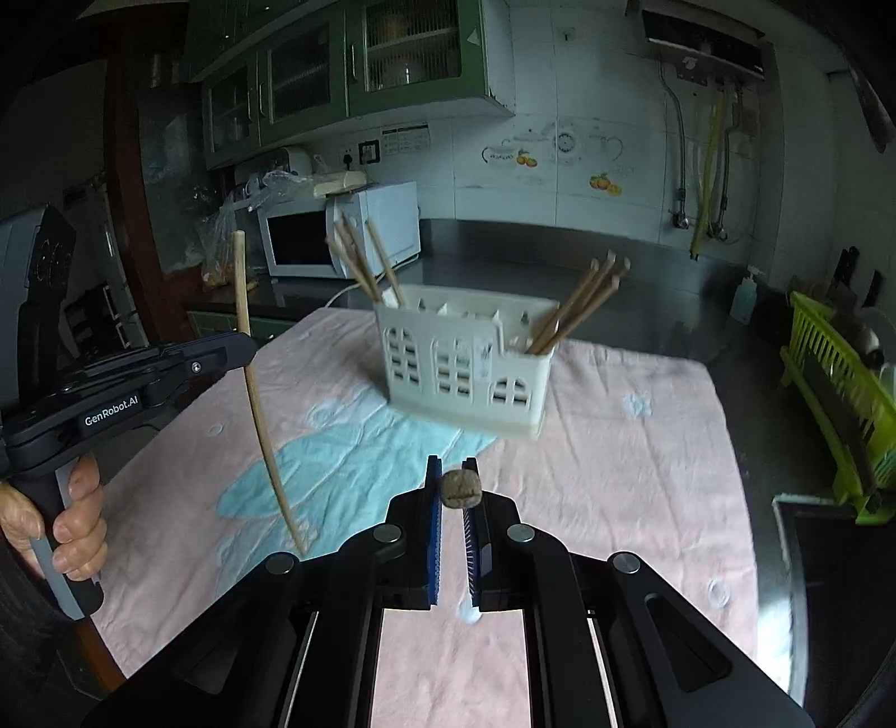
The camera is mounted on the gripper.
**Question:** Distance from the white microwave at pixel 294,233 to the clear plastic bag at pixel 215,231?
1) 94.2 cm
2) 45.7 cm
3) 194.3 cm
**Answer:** 2

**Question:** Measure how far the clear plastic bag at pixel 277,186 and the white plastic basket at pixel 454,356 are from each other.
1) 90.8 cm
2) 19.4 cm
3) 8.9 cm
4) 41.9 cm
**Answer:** 1

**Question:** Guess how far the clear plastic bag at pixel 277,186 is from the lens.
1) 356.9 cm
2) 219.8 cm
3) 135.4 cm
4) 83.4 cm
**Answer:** 4

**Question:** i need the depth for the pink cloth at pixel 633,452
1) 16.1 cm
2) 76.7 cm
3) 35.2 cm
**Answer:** 3

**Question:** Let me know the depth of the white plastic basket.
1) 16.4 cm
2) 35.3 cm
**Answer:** 2

